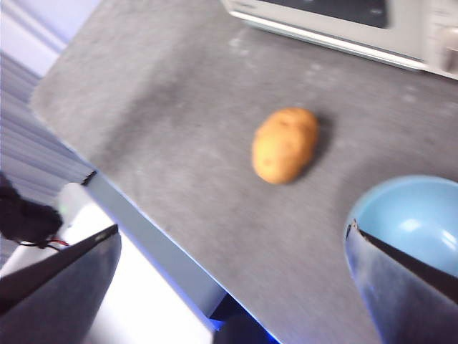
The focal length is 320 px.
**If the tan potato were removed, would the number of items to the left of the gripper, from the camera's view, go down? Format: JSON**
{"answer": "no"}

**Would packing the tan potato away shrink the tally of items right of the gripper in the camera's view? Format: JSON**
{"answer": "yes"}

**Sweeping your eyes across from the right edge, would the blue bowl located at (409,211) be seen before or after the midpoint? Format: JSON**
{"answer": "before"}

